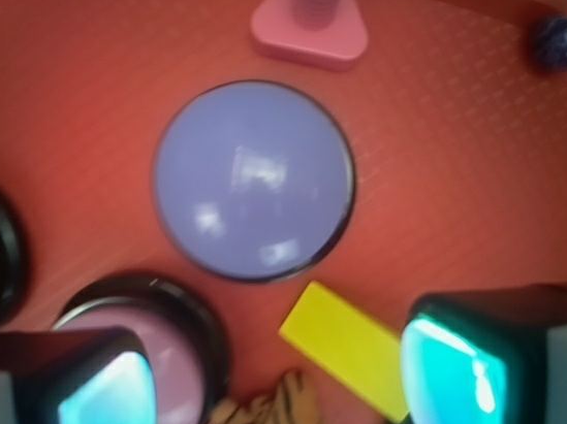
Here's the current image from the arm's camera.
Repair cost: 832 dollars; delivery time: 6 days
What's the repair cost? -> 832 dollars
Camera-to-yellow block at (x=348, y=347) range, in centimetres? Digits only. -> 15.1
Which one is more distant from the lens: the purple button at (x=255, y=181) or the spot at (x=187, y=6)? -> spot at (x=187, y=6)
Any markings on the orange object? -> Yes, it has dark stripes.
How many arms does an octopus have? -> Eight arms
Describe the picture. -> A close view of a red textured surface holding round buttons, a yellow block, a pink piece and a striped orange toy, with gripper fingers at the lower corners.
Would you say the pink-mauve button at (x=168, y=370) is behind the spot at (x=487, y=177), depth-wise, from the camera's view? Return a boolean. -> false
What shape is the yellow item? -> A rectangular block
